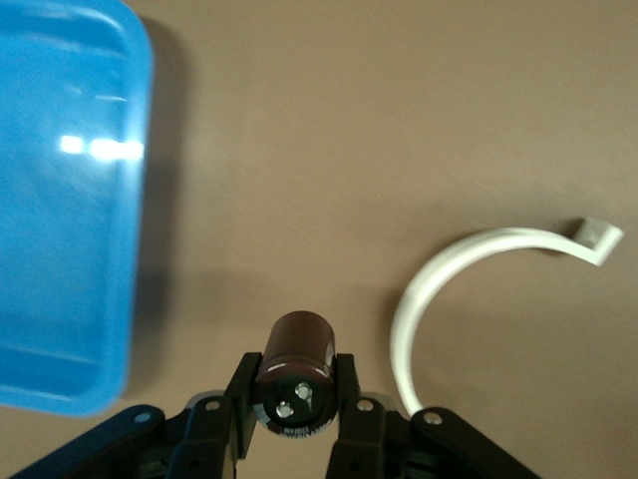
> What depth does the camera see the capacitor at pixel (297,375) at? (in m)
I'd say 0.128 meters.
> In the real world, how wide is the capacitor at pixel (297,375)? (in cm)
The capacitor at pixel (297,375): about 2.6 centimeters.
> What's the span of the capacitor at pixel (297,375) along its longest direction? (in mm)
close to 48 millimeters
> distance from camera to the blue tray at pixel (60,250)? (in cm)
Its depth is about 26.6 centimeters.
